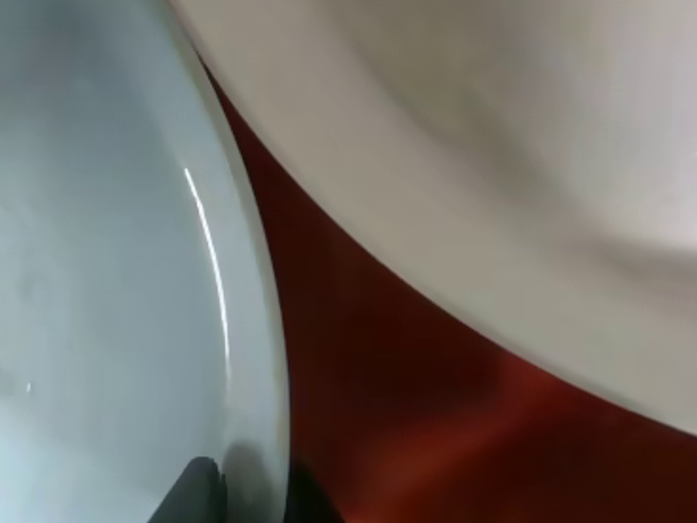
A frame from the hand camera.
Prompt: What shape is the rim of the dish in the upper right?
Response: curved, like part of a circle

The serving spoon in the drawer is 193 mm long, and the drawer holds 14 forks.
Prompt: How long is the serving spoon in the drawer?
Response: 193 mm

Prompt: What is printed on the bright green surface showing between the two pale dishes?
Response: The surface between the dishes is red, not green, and no print is visible on it.

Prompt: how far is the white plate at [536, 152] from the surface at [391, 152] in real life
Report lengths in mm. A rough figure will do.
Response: 18 millimeters

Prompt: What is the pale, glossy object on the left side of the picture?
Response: plate

